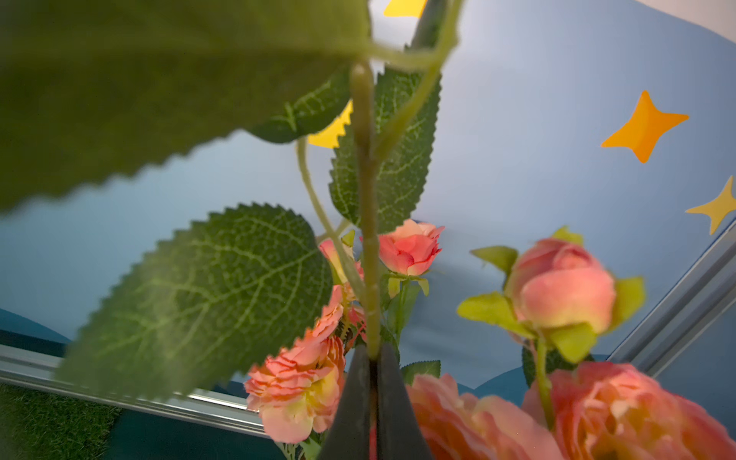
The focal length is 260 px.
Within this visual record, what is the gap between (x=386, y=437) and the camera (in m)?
0.061

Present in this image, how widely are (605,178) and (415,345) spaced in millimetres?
319

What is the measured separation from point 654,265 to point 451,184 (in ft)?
0.940

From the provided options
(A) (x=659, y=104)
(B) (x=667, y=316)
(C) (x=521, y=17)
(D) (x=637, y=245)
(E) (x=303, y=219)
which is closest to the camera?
(E) (x=303, y=219)

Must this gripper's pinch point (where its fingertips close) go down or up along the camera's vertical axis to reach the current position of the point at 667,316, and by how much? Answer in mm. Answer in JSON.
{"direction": "down", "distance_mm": 75}

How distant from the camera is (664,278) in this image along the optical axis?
33.3cm

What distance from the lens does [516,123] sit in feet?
0.868

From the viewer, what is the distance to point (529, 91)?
0.829 feet

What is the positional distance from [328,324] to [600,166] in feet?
1.065

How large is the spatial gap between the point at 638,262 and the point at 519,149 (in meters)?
0.223

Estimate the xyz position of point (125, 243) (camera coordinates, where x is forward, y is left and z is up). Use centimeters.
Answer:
(35.7, 33.8, -3.5)

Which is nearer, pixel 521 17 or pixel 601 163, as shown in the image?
pixel 521 17

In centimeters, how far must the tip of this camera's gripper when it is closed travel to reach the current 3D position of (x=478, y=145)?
24.6

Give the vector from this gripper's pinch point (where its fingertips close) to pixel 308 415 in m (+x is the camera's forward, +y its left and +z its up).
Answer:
(0.071, 0.040, -0.069)

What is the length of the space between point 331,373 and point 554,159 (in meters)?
0.296

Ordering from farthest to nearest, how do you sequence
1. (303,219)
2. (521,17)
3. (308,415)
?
(521,17)
(308,415)
(303,219)

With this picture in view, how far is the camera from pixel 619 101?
0.255 metres

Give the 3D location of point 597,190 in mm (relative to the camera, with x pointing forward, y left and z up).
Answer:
(293, -261, 27)

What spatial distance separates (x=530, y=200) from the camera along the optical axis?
0.299m

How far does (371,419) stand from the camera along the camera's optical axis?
0.074m

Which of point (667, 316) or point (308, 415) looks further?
point (667, 316)

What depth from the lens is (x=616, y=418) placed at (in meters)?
0.100

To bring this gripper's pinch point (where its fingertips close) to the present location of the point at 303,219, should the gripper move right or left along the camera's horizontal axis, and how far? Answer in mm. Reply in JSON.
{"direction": "left", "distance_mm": 19}

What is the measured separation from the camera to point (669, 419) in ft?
0.310

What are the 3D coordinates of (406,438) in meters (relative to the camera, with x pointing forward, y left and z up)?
(0.060, -0.009, -0.048)

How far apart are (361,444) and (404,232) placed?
0.179 metres

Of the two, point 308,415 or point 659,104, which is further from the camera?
point 659,104
